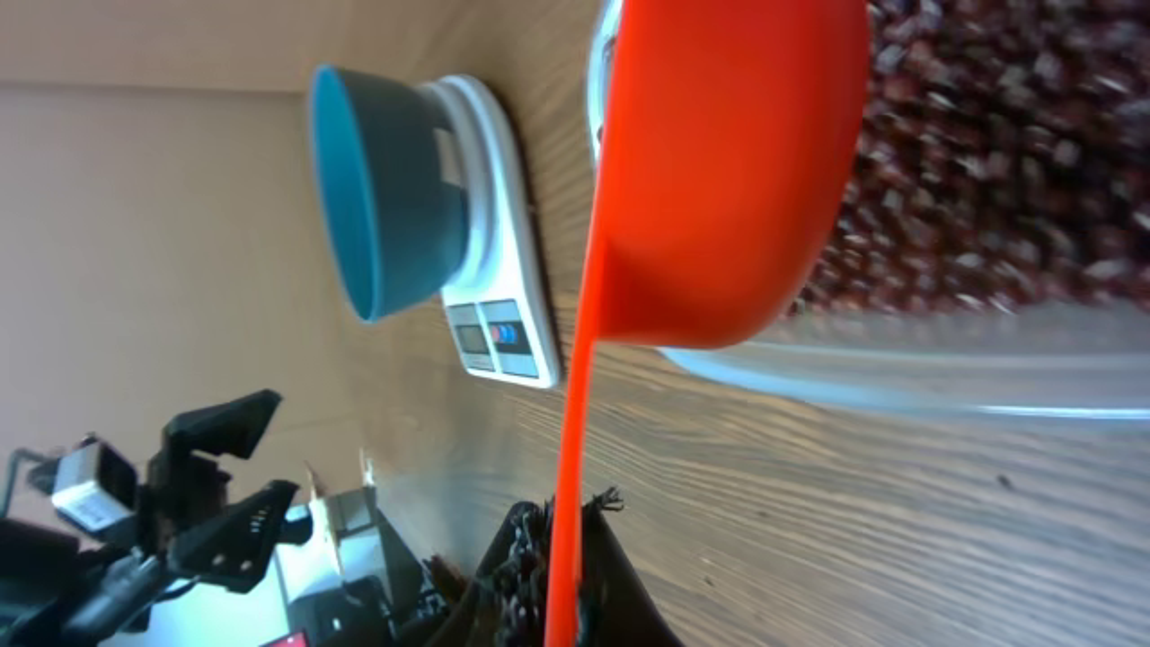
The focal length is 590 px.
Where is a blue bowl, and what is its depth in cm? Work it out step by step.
Location: (392, 207)
Edges: (359, 73), (416, 302)
Span in the image = √((416 − 359)² + (302 − 73)²) = 236 px
Actual span ≈ 13.9 cm
Distance from the camera = focal length × actual span ÷ span in the image = 590 × 13.9 ÷ 236 = 34.8 cm
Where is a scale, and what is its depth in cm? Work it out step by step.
Location: (493, 293)
Edges: (450, 75), (511, 382)
Span in the image = √((511 − 450)² + (382 − 75)²) = 313 px
Actual span ≈ 21.4 cm
Distance from the camera = focal length × actual span ÷ span in the image = 590 × 21.4 ÷ 313 = 40.3 cm
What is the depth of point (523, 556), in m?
0.073
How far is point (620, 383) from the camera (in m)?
0.329
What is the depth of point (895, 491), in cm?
19.6
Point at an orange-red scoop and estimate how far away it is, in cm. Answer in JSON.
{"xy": [741, 70], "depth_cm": 8.7}
